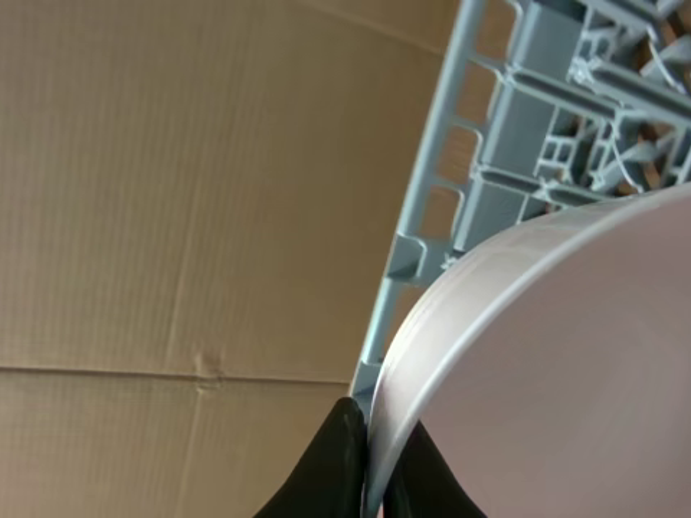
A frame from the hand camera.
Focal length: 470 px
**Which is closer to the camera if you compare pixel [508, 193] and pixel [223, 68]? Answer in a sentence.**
Comparing how far pixel [508, 193] and pixel [223, 68] are from the camera, the nearer is pixel [508, 193].

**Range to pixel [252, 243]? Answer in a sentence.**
Pixel [252, 243] sits 46.9 cm from the camera.

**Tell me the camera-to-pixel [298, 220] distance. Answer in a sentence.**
Relative to the camera, pixel [298, 220] sits at a depth of 47.5 cm.

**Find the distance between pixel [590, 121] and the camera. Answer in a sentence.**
Pixel [590, 121] is at a depth of 28.1 cm.

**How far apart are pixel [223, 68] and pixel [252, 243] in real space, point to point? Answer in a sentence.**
The straight-line distance between pixel [223, 68] and pixel [252, 243] is 16.2 cm.

